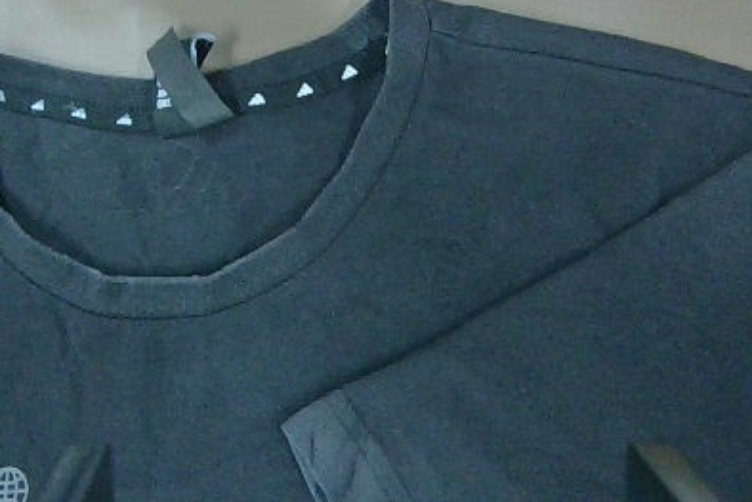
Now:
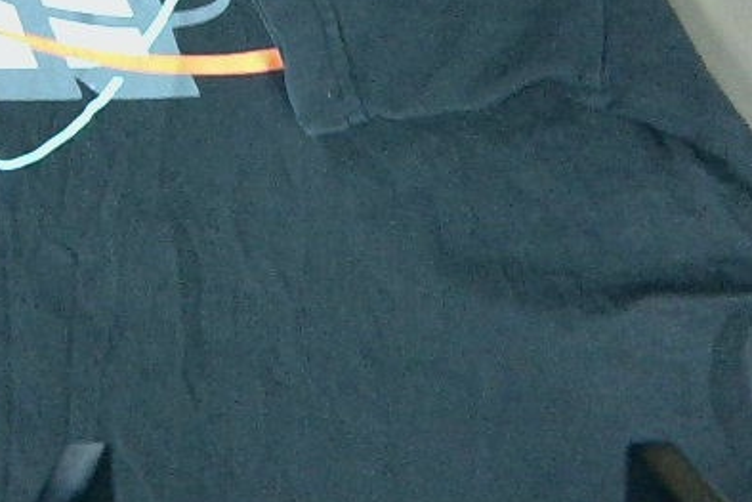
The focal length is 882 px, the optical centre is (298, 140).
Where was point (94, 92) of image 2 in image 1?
out of view
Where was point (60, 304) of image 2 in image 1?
out of view
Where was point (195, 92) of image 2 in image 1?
out of view
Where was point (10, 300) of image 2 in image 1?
out of view
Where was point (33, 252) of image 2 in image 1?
out of view
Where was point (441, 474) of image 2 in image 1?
out of view
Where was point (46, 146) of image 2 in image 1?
out of view
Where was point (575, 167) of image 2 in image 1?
out of view
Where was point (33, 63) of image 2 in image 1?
out of view
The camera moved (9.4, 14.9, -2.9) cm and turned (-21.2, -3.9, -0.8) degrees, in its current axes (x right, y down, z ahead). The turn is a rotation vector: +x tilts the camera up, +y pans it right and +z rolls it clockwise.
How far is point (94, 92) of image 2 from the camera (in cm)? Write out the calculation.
Same point in image 1: out of view, so can't triangulate
Estimated depth ≈ 37.2 cm
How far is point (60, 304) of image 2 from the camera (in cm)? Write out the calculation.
Same point in image 1: out of view, so can't triangulate
Estimated depth ≈ 37.3 cm
